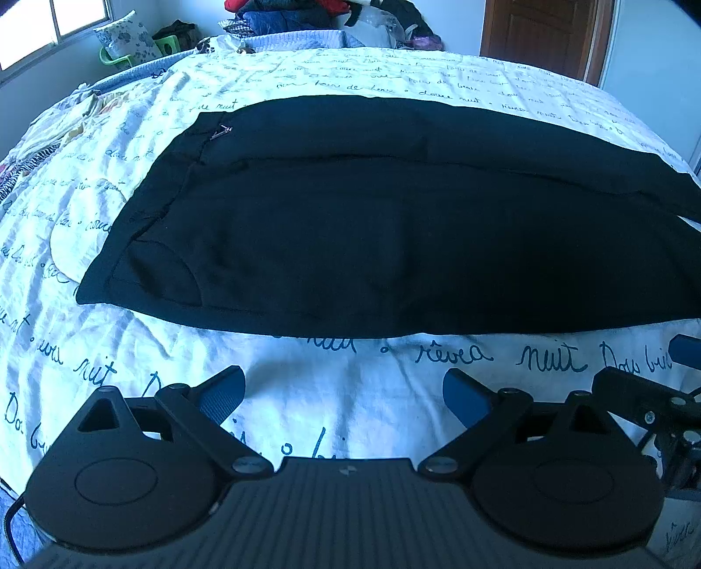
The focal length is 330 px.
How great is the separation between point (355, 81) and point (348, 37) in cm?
71.3

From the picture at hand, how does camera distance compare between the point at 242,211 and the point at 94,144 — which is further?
the point at 94,144

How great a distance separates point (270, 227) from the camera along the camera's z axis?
0.759 ft

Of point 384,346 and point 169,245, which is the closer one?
point 384,346

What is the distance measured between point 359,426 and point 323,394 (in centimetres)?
2.4

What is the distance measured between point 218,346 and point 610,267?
0.290m

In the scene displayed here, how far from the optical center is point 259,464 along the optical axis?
0.198ft

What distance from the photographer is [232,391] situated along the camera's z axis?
126 millimetres

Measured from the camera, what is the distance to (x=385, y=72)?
0.482 m

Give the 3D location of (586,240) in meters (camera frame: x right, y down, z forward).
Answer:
(0.199, -0.043, 0.214)

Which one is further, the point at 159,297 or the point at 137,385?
the point at 159,297

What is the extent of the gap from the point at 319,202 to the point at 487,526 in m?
0.236

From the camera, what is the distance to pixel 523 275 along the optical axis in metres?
0.196

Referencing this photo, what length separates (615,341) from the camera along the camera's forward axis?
0.538 feet

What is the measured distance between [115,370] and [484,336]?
0.740ft

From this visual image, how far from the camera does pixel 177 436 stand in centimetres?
7.2

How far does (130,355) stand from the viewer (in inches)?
6.75

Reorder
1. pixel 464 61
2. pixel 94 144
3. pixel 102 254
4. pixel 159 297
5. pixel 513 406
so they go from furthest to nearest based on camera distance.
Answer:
pixel 464 61, pixel 94 144, pixel 102 254, pixel 159 297, pixel 513 406

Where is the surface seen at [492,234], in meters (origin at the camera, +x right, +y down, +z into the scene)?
(0.106, -0.042, 0.218)

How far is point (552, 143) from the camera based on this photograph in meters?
0.316

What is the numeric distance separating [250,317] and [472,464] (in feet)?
0.499

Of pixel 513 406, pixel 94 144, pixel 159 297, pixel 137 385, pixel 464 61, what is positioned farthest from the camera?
pixel 464 61

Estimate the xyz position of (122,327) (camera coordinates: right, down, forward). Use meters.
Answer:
(-0.154, 0.024, 0.186)
